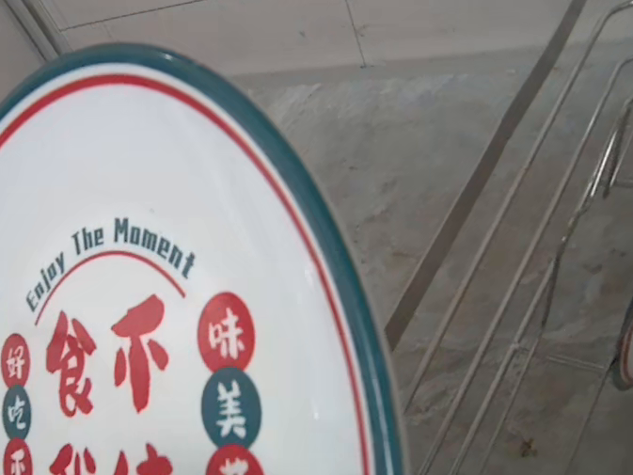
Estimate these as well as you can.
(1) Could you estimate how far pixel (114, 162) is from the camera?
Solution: 15.5 cm
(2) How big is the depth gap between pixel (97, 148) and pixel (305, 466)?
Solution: 4.6 cm
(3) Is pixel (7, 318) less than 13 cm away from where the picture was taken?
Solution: no
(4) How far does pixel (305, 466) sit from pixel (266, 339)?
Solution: 2.3 cm
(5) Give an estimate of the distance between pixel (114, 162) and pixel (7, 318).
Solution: 7.1 cm
